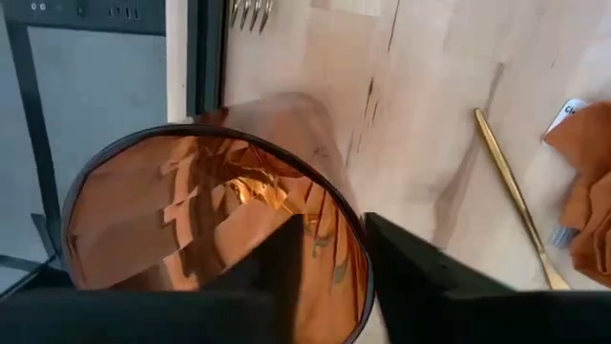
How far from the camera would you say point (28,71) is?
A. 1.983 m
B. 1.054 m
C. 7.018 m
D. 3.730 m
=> B
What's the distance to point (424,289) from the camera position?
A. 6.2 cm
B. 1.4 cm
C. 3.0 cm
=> A
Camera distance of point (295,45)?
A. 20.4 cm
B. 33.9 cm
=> A
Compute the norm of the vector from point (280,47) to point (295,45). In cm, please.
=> 1.0 cm
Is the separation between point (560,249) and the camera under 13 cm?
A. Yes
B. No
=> B
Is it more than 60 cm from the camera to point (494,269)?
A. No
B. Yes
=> A
